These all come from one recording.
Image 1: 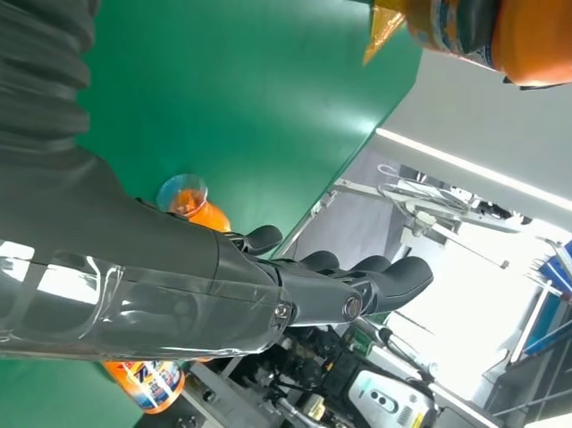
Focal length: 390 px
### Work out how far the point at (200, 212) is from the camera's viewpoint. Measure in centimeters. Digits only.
48

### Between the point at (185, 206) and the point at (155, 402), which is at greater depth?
point at (155, 402)

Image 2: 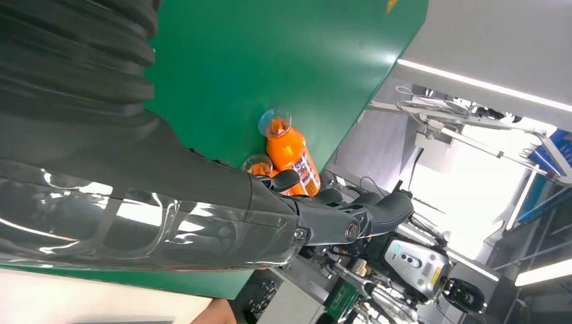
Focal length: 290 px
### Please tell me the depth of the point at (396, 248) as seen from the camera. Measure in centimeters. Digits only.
175

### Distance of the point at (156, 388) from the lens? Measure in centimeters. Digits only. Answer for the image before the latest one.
53

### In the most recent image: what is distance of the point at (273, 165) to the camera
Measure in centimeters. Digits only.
59

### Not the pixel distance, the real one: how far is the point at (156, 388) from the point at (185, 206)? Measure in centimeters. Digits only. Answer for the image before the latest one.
27

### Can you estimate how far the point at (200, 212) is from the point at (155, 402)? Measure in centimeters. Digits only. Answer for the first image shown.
29

